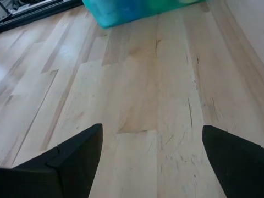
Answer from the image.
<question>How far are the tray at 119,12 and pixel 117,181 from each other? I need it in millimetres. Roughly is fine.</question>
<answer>~290 mm</answer>
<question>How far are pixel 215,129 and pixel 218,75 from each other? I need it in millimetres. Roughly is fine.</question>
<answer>~121 mm</answer>
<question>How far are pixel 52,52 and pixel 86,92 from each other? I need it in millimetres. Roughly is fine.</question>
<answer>~178 mm</answer>
